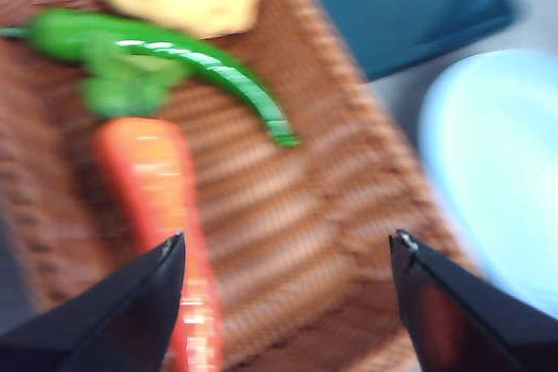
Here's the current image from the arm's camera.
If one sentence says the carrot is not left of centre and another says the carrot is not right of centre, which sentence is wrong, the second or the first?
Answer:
the first
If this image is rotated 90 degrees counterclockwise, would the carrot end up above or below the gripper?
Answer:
below
